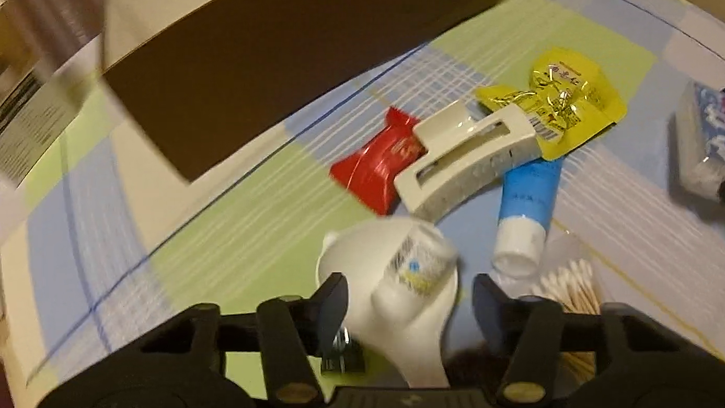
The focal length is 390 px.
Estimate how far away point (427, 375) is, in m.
0.167
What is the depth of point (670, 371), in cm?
5.7
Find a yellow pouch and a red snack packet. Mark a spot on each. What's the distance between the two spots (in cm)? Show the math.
Yellow pouch: pixel (570, 100), depth ≈ 26.3 cm
Red snack packet: pixel (367, 173), depth ≈ 24.4 cm
Gap across the image ≈ 15.4 cm
Depth gap = 26.3 - 24.4 = 1.9 cm
Distance = sqrt(gap across the image^2 + depth gap^2) = sqrt(15.4^2 + 1.9^2) = 15.5 cm
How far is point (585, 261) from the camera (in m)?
0.207
